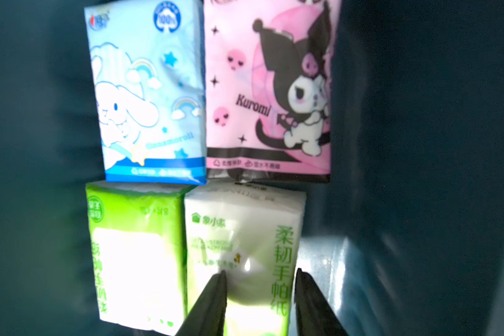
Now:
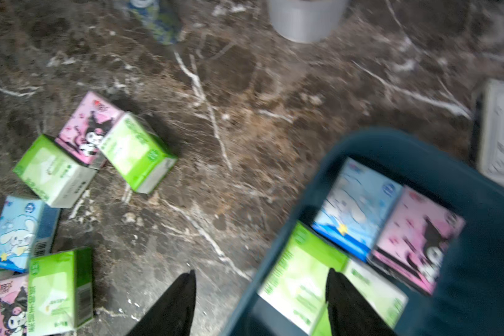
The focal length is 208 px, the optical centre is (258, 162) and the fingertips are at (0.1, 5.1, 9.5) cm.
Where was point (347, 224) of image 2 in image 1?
[139, 141]
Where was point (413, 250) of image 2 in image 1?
[263, 111]
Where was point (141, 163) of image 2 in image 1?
out of view
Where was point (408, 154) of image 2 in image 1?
out of view
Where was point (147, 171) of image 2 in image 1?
out of view
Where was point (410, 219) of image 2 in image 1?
[233, 51]
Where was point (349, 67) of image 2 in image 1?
out of view
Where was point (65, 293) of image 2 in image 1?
out of view
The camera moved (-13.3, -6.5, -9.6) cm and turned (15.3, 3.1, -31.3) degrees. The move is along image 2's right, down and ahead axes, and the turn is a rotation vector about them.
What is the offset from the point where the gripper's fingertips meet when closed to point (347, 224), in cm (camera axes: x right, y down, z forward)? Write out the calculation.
Same point in image 1: (139, 141)
Lens distortion: small
Without the rotation = (139, 141) rotated by (-15.3, -3.1, 31.3) degrees = (142, 132)
Disparity in x = 142 - 347 = -205 px
Pixels from centre = 142 - 258 = -116 px
Depth = (focal length * move right - pixels from centre * move ahead) / disparity = (208 * (-13.3) - (-116) * (-9.6)) / (-205) = (-2766.4 - 1113.6) / (-205) = -3880 / (-205) = 18.9 cm
Right of the camera ≈ 8.1 cm
Down from the camera ≈ 5.3 cm
From the fingertips = (right, down, depth) - fingertips = (8.1, 5.3, 18.9) - (0.1, 5.1, 9.5) = (8.0, 0.2, 9.4) cm
Between the fingers? no
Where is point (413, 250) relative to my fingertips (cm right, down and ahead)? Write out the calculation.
Same point in image 1: (263, 111)
Lens distortion: small
Without the rotation = (263, 111) rotated by (-15.3, -3.1, 31.3) degrees = (263, 172)
Disparity in x = 263 - 413 = -150 px
Pixels from centre = 263 - 258 = 5 px
Depth = (focal length * move right - pixels from centre * move ahead) / disparity = (208 * (-13.3) - 5 * (-9.6)) / (-150) = (-2766.4 - (-48)) / (-150) = -2718.4 / (-150) = 18.1 cm
Right of the camera ≈ 13.6 cm
Down from the camera ≈ 7.2 cm
From the fingertips = (right, down, depth) - fingertips = (13.6, 7.2, 18.1) - (0.1, 5.1, 9.5) = (13.5, 2.1, 8.6) cm
Between the fingers? no
